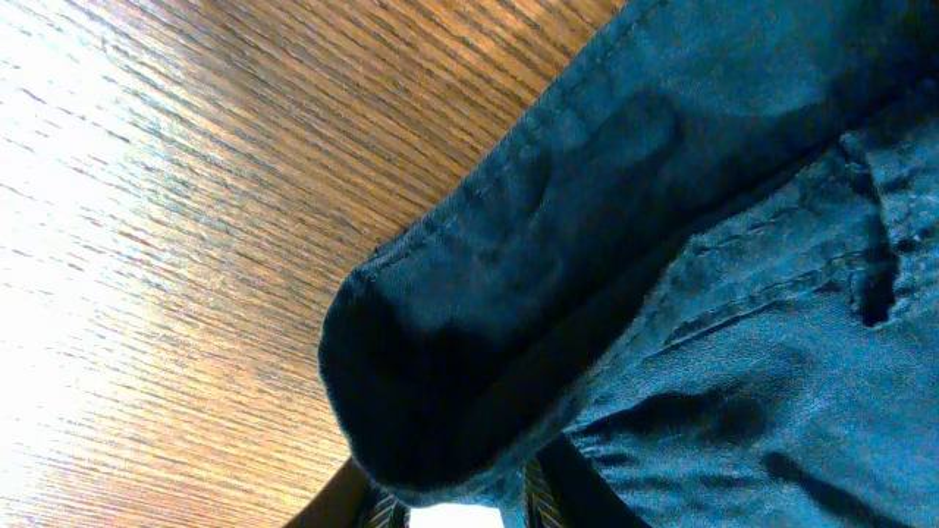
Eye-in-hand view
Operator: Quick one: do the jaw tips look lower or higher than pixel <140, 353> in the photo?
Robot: Lower.
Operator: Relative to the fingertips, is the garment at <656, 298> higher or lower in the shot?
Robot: Higher.
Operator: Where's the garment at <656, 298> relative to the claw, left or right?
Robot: Right.
